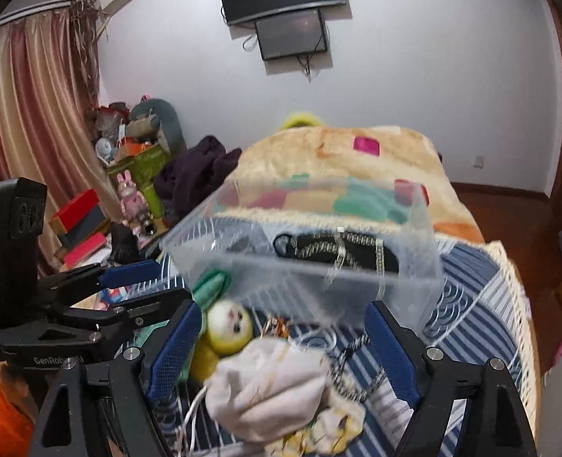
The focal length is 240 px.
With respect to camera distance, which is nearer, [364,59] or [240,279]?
[240,279]

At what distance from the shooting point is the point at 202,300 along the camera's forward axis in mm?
182

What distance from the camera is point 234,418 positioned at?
4.23 inches

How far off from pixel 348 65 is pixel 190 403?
1602 millimetres

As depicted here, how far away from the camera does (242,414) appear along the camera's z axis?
0.108 m

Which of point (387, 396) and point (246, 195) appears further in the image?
point (246, 195)

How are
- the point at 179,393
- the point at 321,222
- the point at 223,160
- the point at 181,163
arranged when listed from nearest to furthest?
the point at 179,393 < the point at 321,222 < the point at 223,160 < the point at 181,163

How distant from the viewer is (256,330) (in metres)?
0.214

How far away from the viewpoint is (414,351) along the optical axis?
0.222 ft

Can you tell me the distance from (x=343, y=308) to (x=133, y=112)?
7.005ft

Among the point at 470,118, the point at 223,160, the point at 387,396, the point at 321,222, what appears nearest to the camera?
the point at 387,396

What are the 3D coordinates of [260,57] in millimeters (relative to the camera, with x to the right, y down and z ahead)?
(-132, -1092, 1260)

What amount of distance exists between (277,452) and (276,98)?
164.5cm

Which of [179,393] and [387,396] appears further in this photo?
[179,393]

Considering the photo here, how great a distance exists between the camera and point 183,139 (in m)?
1.710

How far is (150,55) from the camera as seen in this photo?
1315mm

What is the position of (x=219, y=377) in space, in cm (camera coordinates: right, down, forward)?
(-4.2, 9.8, 13.5)

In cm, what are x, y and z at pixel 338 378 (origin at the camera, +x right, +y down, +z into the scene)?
(4.1, 10.5, 14.4)

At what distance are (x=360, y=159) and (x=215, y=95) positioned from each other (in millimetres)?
1308

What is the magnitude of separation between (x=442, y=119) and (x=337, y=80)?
717mm

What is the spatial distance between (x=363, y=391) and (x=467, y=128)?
5.741 feet

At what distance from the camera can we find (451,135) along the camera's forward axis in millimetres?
1229

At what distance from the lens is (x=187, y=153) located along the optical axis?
0.877m
